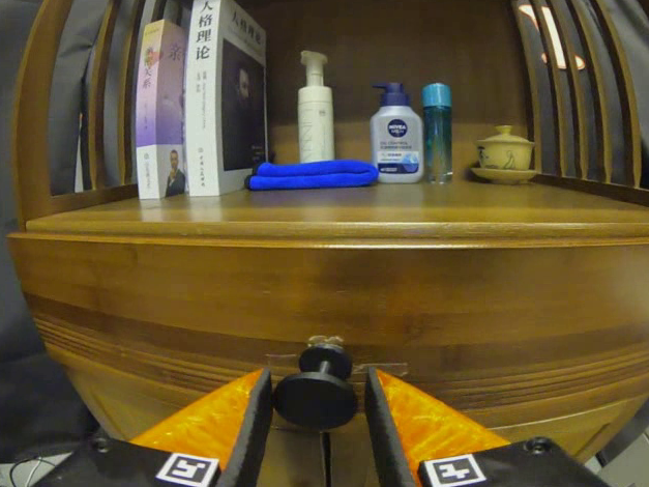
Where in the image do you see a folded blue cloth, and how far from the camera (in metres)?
(313, 175), 0.352 metres

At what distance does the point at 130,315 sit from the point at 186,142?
21.8cm

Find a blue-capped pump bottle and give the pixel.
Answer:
[396, 136]

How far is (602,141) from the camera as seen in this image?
0.246 metres

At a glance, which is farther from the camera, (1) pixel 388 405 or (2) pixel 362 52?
(2) pixel 362 52

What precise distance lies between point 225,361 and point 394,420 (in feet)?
0.386

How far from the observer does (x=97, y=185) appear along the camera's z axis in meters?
0.309

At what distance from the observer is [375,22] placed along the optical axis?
432 mm

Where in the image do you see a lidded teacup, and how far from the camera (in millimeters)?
(504, 154), 365 millimeters

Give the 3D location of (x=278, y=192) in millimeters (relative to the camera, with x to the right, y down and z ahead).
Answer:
(-45, -58, 331)

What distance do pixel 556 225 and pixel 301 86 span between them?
46.1 centimetres

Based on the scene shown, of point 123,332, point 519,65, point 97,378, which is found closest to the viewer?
point 123,332

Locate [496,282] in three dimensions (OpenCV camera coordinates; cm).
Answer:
(7.8, 2.0, 13.9)

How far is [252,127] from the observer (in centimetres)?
40.4

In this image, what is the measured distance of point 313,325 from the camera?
0.527 feet

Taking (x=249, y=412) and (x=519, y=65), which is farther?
(x=519, y=65)

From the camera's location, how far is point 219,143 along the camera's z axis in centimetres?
32.4

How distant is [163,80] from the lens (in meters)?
0.303

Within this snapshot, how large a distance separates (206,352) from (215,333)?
0.020 m

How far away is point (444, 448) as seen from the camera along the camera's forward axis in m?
0.072

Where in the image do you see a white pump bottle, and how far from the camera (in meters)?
(315,110), 0.393 meters
